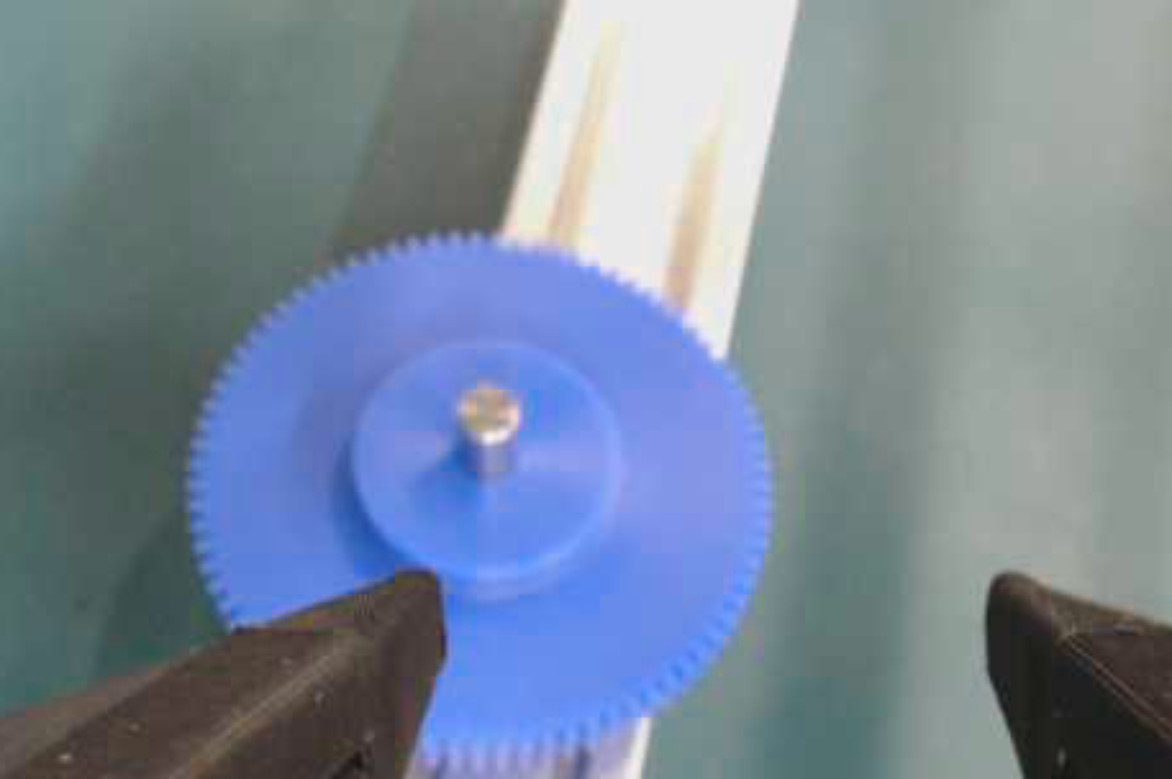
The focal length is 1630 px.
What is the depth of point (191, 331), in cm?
41.9
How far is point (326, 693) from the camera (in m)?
0.127
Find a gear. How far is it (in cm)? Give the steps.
Position in the image: (478, 411)
Endpoints: (252, 332), (720, 651)
Size in the image = √((720 - 252)² + (651 - 332)²) = 566 px
Real size ≈ 12.7 cm
Distance from the camera = focal length · real size / size in the image = 1630 · 12.7 / 566 = 36.6 cm
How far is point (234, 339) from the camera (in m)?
0.419
